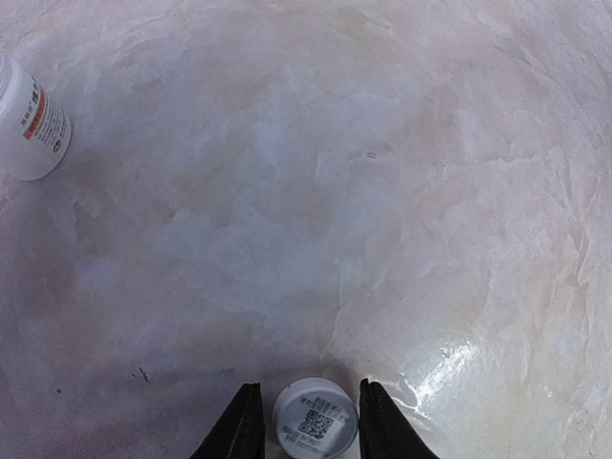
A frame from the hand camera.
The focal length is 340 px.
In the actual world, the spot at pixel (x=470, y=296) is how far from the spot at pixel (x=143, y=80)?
About 0.150 m
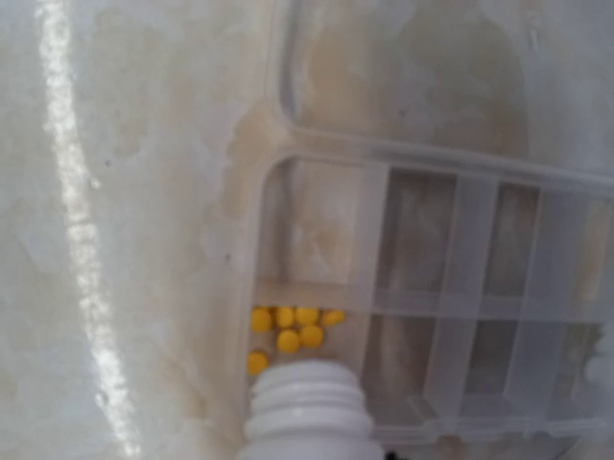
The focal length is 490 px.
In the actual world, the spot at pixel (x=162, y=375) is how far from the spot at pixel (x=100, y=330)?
About 0.019 m
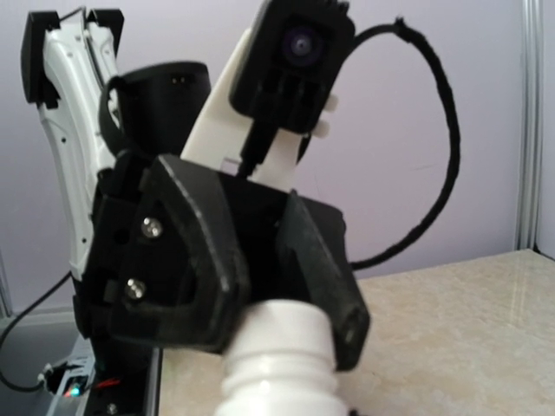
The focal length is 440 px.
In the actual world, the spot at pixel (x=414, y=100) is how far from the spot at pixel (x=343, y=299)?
About 0.719 m
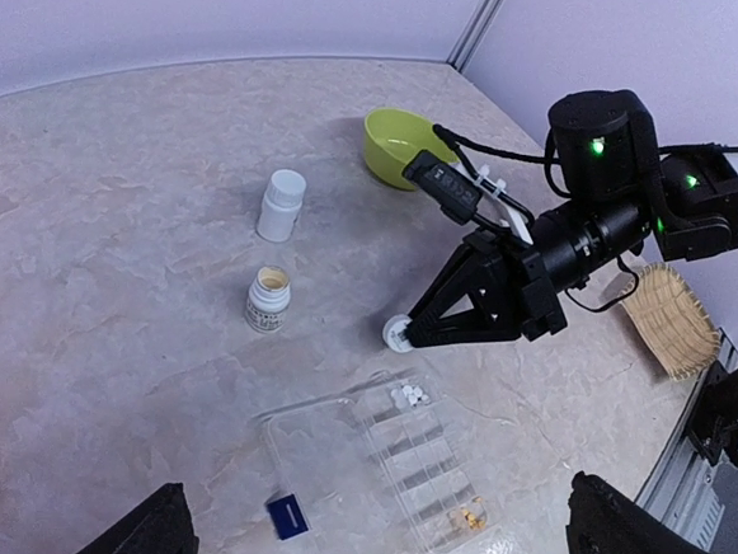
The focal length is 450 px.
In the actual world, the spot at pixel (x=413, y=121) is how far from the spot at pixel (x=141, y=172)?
About 0.309 m
